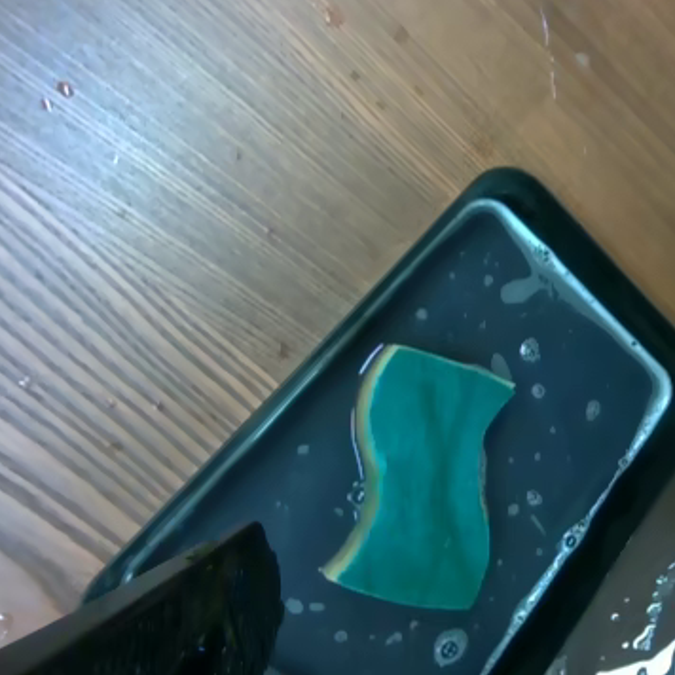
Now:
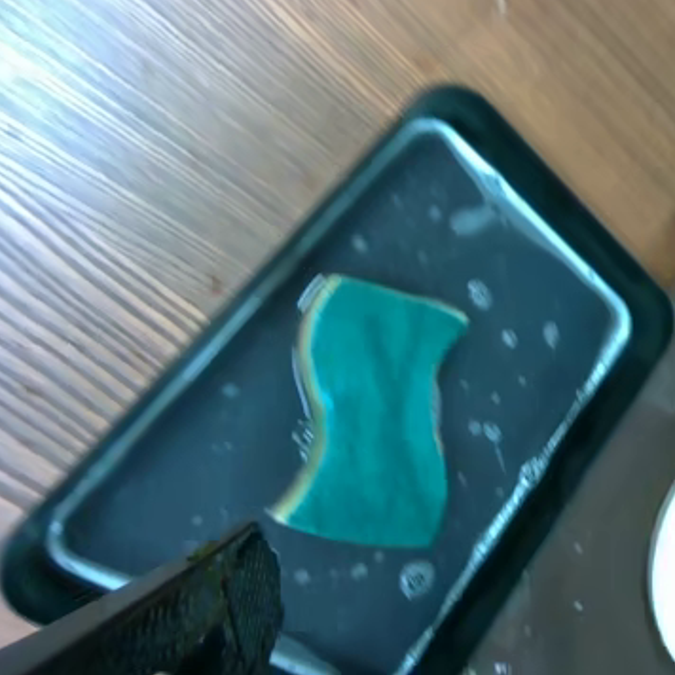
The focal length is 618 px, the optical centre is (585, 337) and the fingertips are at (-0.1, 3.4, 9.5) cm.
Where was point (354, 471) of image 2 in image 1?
[403, 533]
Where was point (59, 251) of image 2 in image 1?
[151, 318]
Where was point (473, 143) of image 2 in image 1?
[524, 219]
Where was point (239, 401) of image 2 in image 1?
[303, 461]
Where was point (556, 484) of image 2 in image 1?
[597, 551]
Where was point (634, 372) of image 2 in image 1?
out of view
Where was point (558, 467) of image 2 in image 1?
[599, 534]
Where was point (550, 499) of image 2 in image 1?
[591, 566]
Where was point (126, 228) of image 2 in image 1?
[210, 298]
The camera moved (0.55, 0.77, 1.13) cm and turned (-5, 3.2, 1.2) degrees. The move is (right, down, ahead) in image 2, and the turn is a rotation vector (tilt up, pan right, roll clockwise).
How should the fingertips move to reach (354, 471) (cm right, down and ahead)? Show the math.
In image 1: (403, 533)
Lens distortion: small, but the shift is too small to rely on once the turn is undone
Estimated depth ≈ 29.5 cm
Right of the camera = (x - centre x) * depth / focal length = (354 - 585) * 29.5 / 618 = -11.0 cm
Down from the camera = (y - centre y) * depth / focal length = (471 - 337) * 29.5 / 618 = 6.4 cm
From the fingertips = (right, down, depth) - fingertips = (-11.0, 6.4, 29.5) - (-0.1, 3.4, 9.5) = (-10.9, 3.0, 20.0) cm
Between the fingers? no
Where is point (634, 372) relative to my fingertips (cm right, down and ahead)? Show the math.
In image 1: out of view, so can't triangulate
Estimated depth ≈ 36.0 cm
Right of the camera = (x - centre x) * depth / focal length = (634 - 585) * 36.0 / 618 = 2.9 cm
Down from the camera = (y - centre y) * depth / focal length = (372 - 337) * 36.0 / 618 = 2.0 cm
From the fingertips = (right, down, depth) - fingertips = (2.9, 2.0, 36.0) - (-0.1, 3.4, 9.5) = (3.0, -1.4, 26.5) cm
Between the fingers? no
